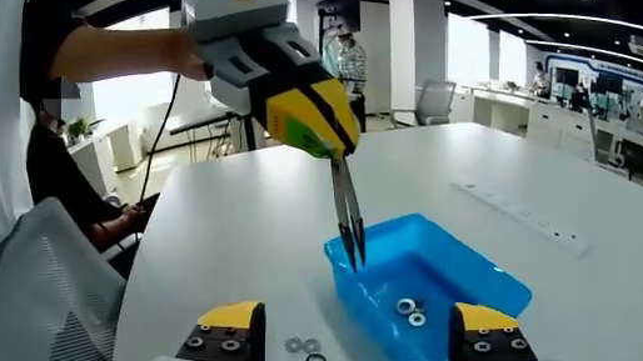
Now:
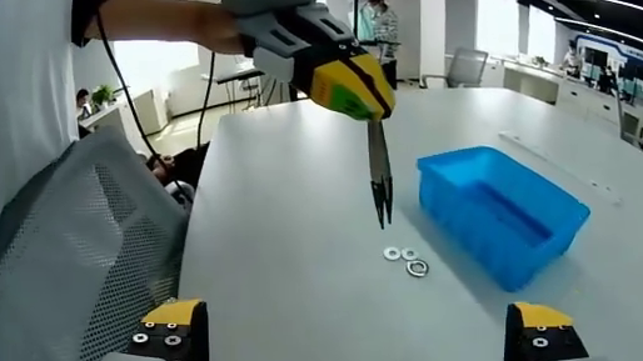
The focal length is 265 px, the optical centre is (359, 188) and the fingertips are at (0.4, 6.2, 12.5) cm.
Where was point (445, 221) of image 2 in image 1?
[355, 309]
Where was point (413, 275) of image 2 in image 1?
out of view
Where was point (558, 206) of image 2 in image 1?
[495, 287]
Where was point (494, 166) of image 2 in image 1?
[424, 236]
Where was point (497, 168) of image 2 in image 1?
[427, 238]
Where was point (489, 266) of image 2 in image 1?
out of view
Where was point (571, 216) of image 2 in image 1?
[510, 299]
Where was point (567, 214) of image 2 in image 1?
[506, 296]
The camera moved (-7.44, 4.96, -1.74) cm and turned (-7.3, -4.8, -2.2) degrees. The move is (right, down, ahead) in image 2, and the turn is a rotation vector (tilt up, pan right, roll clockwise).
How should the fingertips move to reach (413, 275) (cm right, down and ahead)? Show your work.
Match in image 1: out of view, so can't triangulate
Depth by eye ~ 21.2 cm
Right of the camera ~ 4.6 cm
Down from the camera ~ 7.4 cm
From the fingertips = (right, down, depth) - fingertips = (4.6, 7.4, 21.2) - (0.4, 6.2, 12.5) = (4.2, 1.2, 8.7) cm
Would closing now pinch that exact spot? no
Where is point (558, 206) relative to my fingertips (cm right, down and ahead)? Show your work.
Match in image 1: (495, 287)
Lens distortion: too large to triangulate
Depth by eye ~ 22.4 cm
Right of the camera ~ 21.3 cm
Down from the camera ~ 2.0 cm
From the fingertips = (right, down, depth) - fingertips = (21.3, 2.0, 22.4) - (0.4, 6.2, 12.5) = (20.9, -4.2, 9.9) cm
Would closing now pinch that exact spot? no
